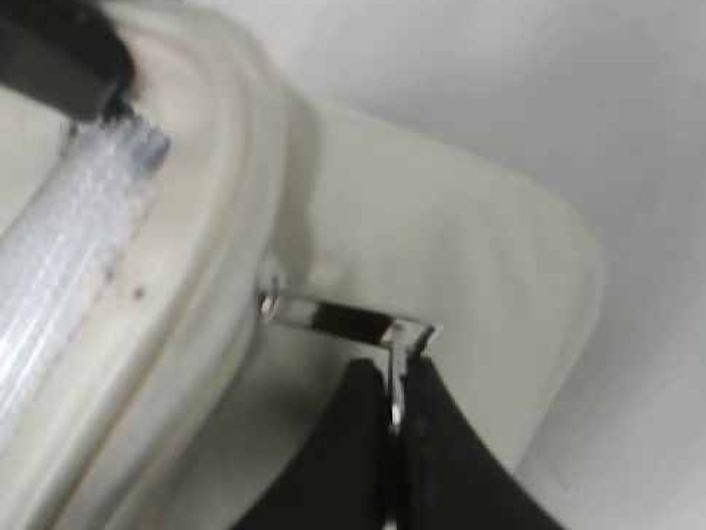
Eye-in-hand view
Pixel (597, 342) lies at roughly 0.201 m from the camera.
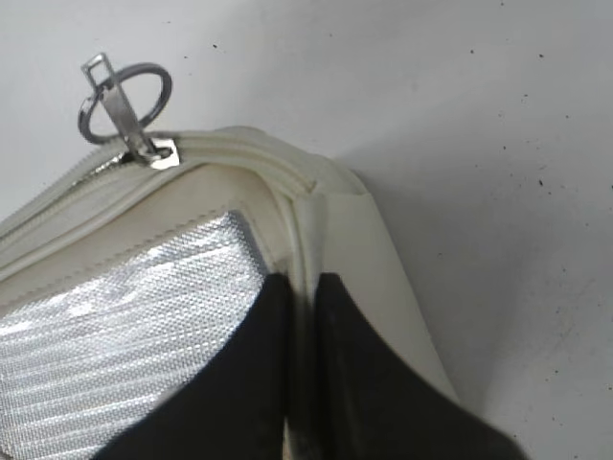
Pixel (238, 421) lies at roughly 0.062 m from the camera.
